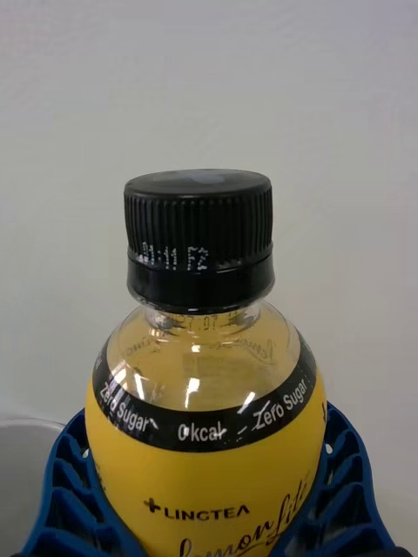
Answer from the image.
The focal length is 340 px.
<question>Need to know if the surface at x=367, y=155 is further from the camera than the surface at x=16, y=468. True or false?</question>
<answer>False.</answer>
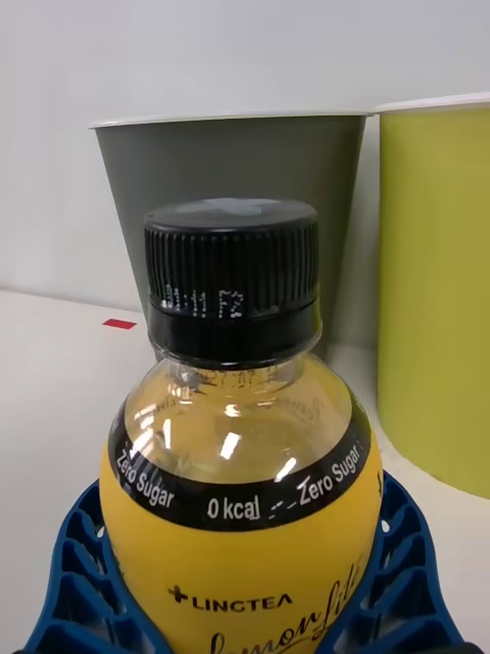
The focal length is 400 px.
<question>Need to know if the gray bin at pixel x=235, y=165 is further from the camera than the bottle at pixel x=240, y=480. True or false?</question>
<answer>True.</answer>
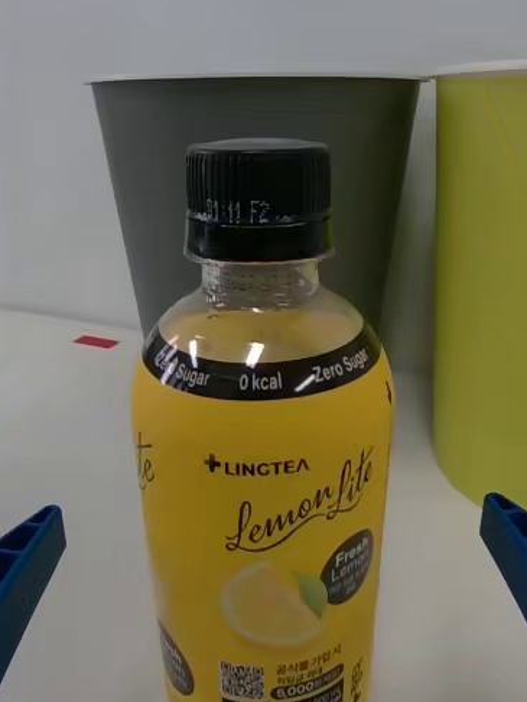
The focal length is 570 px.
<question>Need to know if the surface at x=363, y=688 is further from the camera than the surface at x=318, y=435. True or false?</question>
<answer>True.</answer>
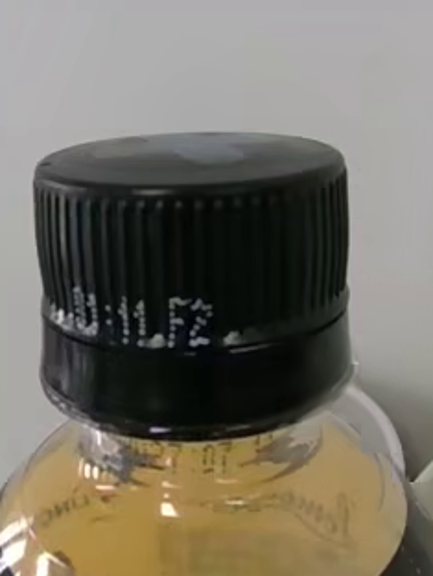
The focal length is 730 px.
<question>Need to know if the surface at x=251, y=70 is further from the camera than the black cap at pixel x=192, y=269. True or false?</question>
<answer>True.</answer>
